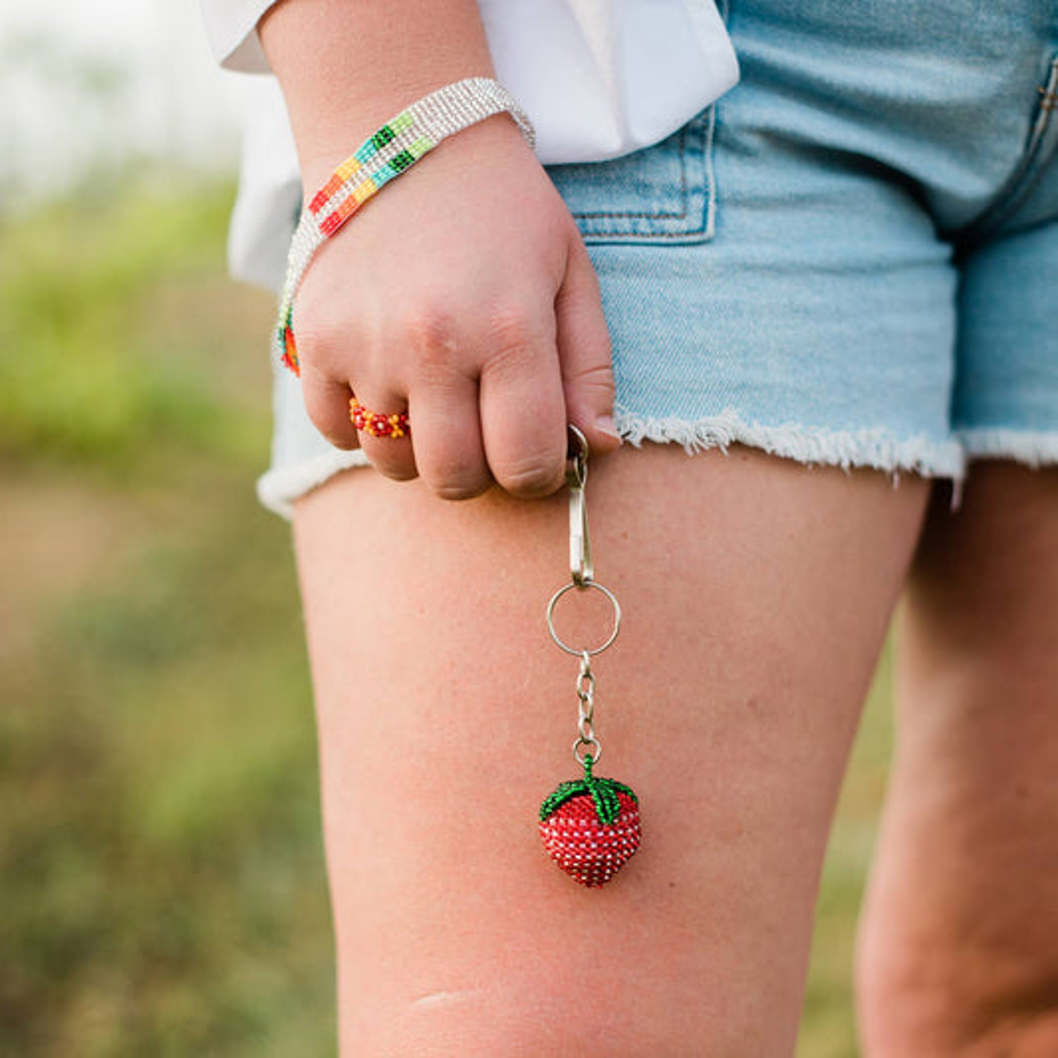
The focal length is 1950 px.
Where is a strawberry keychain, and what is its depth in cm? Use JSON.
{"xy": [588, 800], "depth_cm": 53.7}
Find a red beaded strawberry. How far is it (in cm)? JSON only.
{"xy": [590, 826], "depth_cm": 52.6}
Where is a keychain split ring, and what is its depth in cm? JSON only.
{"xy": [584, 588], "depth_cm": 55.1}
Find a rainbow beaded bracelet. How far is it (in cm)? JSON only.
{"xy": [386, 169], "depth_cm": 53.1}
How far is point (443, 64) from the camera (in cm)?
53.9
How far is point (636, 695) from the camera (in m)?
0.554
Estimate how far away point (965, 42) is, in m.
0.597
